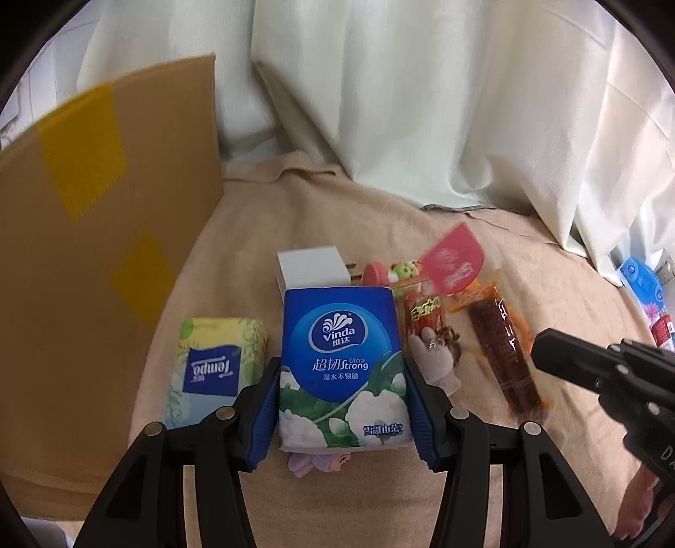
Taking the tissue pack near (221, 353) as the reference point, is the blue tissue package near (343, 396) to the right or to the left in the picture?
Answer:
right
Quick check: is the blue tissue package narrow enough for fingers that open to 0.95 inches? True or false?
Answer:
false
